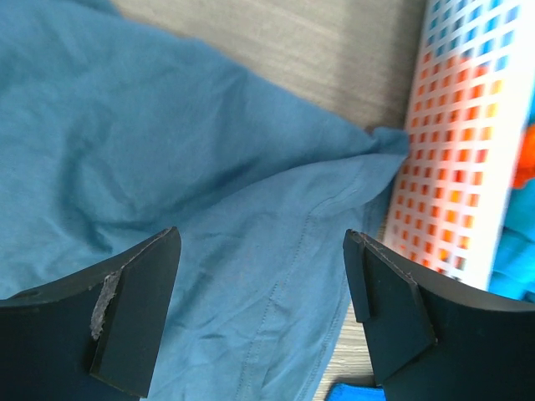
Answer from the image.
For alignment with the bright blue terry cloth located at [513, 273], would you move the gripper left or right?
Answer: right
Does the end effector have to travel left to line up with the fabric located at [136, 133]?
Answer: Yep
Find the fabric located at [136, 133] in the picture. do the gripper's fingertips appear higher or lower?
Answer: Lower
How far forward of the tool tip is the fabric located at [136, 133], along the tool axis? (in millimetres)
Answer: 62
